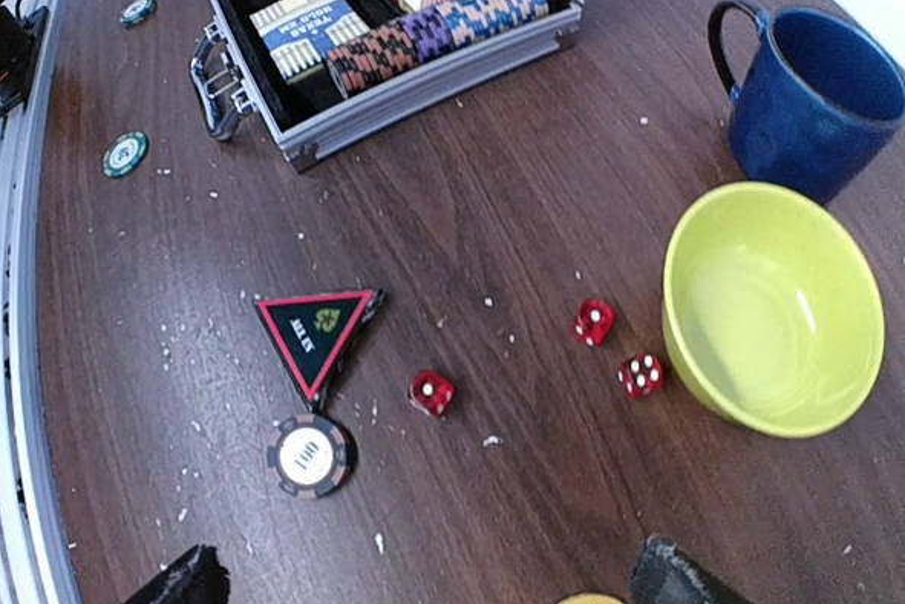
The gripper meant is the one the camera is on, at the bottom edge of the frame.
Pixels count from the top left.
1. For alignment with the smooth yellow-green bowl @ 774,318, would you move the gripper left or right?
Right.
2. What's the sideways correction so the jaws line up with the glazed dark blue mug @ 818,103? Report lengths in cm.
Right: 17.9 cm.
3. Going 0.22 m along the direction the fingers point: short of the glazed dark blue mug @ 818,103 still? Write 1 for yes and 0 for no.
0
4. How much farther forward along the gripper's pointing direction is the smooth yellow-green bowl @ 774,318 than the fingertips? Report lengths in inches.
5.3 in.
